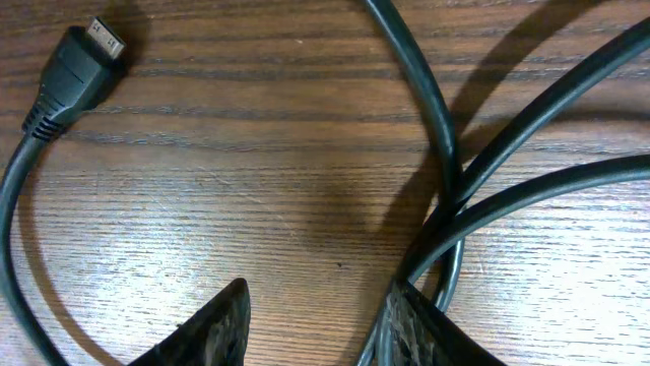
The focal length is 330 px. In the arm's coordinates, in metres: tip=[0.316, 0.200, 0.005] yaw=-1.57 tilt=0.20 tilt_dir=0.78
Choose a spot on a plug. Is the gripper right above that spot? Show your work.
Plug: at (84, 70)
Spot straight below the gripper: (329, 269)
Error right in the image ≈ -0.071 m
Error up in the image ≈ 0.064 m
Image right, in the arm's axes = (cos(yaw), sin(yaw)) = (cos(-1.57), sin(-1.57)) = (0.001, -1.000)
Image up, in the arm's axes = (-sin(yaw), cos(yaw)) = (1.000, 0.001)
Move = error right × image right + error up × image up = -0.071 × (0.001, -1.000) + 0.064 × (1.000, 0.001) = (0.064, 0.071) m
Goal = tip + move = (0.316, 0.200) + (0.064, 0.071) = (0.380, 0.271) m
Length of the move = √(0.064² + 0.071²) = 0.096 m
Lined up (within 0.02 m)? 0.096 ≥ 0.02, so no
